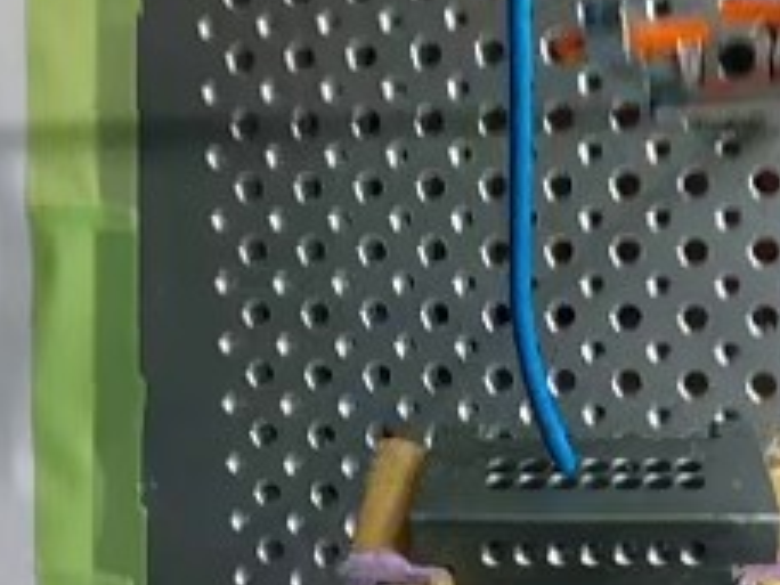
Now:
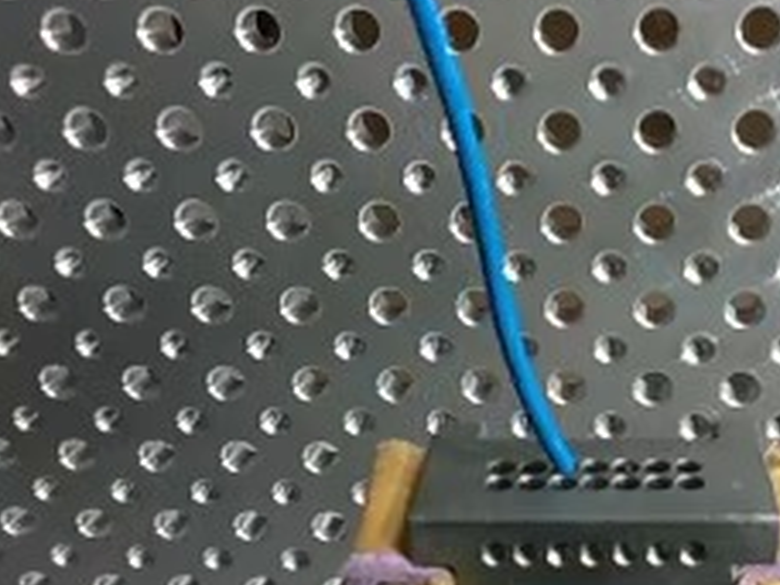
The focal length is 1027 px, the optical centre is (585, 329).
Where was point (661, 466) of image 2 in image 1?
on the gripper
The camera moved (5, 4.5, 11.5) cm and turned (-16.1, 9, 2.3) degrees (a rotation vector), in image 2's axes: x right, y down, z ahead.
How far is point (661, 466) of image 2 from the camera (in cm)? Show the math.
Same point in image 1: it moves with the camera, so can't triangulate
Depth by eye ~ 13.2 cm
